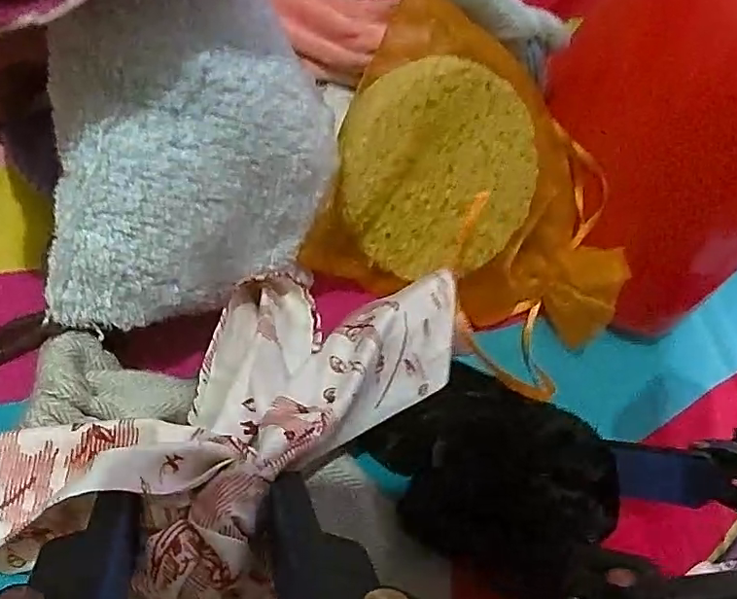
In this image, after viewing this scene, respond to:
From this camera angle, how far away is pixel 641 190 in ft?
0.708

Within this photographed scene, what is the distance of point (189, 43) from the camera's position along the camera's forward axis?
0.382ft

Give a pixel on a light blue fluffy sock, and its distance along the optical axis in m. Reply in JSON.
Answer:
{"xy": [181, 164], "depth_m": 0.122}

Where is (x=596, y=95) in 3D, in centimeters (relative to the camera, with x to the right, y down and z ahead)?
(9.6, -8.0, 22.0)

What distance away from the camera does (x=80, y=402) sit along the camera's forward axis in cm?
11.8

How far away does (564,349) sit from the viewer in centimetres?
23.9

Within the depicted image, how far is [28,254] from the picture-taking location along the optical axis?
0.512 feet

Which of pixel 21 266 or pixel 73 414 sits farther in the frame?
pixel 21 266

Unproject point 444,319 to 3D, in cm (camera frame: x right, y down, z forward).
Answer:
(2.1, 0.5, 16.4)

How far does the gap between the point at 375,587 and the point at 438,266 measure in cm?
13.6

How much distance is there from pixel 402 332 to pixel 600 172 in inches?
4.89

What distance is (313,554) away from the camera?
0.293 ft

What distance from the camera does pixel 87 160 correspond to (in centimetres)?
11.1

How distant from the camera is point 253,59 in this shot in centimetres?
12.9

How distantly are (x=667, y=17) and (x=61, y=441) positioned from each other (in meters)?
0.241

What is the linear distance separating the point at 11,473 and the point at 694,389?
0.995 feet

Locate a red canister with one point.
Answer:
(706,106)

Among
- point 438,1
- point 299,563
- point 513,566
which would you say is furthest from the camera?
point 438,1

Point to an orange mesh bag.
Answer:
(443, 164)

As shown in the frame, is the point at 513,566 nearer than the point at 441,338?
Yes
